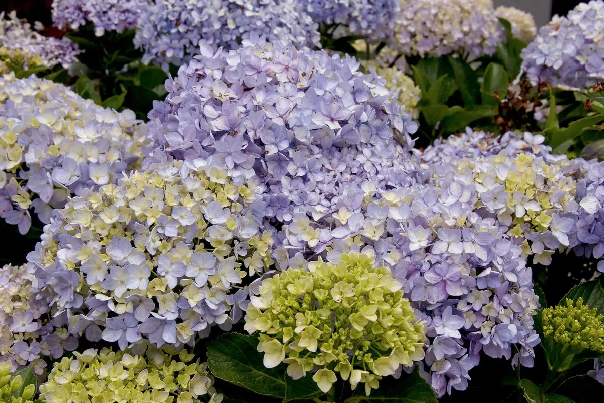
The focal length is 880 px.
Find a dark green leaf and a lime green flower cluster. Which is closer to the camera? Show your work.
Dark green leaf: at (244, 365), depth ≈ 62.4 cm
Lime green flower cluster: at (337, 322), depth ≈ 55.8 cm
Compare the depths: 55.8 < 62.4
Answer: lime green flower cluster
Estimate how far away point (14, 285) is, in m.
0.67
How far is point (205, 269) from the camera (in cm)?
60.8
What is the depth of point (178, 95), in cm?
72.6
